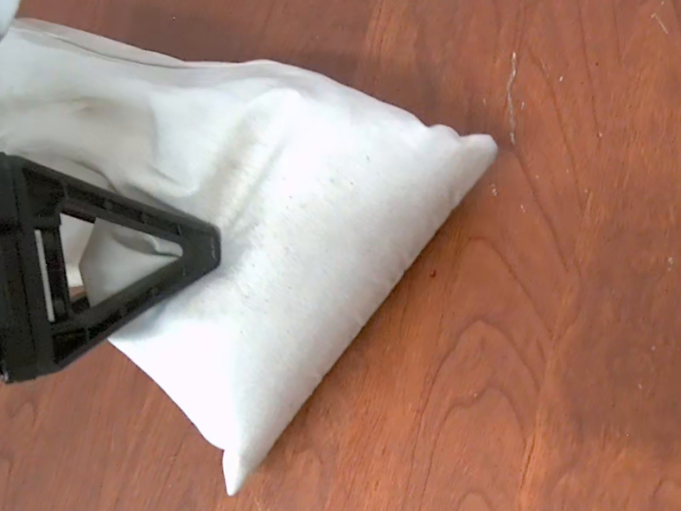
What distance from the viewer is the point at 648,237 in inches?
10.00

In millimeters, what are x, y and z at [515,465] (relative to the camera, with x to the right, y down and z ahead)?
(76, 86, 238)

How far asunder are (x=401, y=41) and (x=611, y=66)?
0.402ft

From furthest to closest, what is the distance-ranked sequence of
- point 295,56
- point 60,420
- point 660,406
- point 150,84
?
point 295,56
point 60,420
point 150,84
point 660,406

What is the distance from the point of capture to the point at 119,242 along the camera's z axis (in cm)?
25.0

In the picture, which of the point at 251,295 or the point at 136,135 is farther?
the point at 136,135

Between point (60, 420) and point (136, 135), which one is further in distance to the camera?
point (60, 420)

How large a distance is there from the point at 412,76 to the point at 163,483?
0.251 metres

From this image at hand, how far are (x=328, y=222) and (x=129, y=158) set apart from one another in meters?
0.093

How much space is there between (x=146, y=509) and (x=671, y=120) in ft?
1.053

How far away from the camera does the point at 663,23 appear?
0.295m

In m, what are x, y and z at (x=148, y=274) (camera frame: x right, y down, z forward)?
(-0.075, 0.009, 0.245)

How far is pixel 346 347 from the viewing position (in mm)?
282

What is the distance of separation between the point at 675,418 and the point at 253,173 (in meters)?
0.205

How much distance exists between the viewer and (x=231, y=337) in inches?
10.14

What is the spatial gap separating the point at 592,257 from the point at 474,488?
0.371 ft

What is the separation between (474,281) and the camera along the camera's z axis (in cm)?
28.2

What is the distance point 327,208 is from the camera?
0.264 meters

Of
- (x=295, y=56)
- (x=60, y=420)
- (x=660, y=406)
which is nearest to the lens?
(x=660, y=406)

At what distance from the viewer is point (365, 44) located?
0.374 meters

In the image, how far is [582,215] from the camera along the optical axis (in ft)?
0.891

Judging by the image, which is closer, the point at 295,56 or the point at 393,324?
the point at 393,324

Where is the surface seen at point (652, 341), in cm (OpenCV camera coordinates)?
(13.5, 3.4, 23.5)
